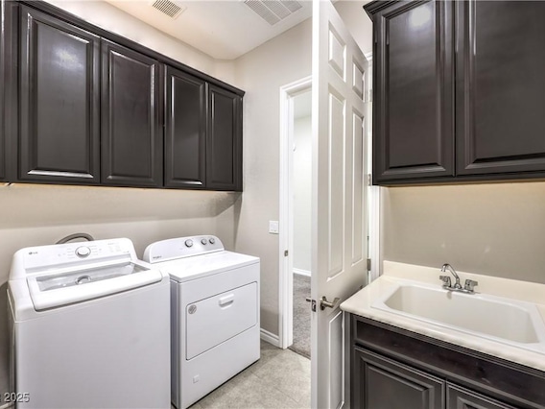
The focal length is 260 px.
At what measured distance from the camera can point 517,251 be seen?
1304 millimetres

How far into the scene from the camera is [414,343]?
1.06 meters

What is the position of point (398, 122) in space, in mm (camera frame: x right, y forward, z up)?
(683, 1371, 441)

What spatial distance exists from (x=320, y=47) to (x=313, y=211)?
71cm

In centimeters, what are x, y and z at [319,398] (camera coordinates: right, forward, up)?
(21, 115, -87)

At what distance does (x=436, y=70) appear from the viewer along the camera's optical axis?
4.10 ft

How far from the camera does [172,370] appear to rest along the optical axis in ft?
5.66

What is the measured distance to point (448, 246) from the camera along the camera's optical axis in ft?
4.94

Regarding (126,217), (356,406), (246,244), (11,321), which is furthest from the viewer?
(246,244)

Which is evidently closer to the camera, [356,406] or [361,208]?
[356,406]

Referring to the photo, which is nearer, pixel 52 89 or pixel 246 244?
pixel 52 89

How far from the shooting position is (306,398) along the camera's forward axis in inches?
69.1

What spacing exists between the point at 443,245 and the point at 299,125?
3443 mm

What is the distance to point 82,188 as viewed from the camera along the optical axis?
1.94 meters

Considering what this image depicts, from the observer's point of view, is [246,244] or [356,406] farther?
[246,244]

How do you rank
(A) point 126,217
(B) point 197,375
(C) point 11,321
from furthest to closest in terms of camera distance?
(A) point 126,217 > (B) point 197,375 > (C) point 11,321

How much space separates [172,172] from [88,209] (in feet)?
2.12

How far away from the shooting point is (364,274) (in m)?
1.69

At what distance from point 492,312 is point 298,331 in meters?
1.76

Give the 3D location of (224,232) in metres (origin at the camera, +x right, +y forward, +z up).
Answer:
(-0.52, 2.82, -0.31)

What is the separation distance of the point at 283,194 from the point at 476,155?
1475mm

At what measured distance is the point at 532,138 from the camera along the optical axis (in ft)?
3.37

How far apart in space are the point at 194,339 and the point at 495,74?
2.17 meters
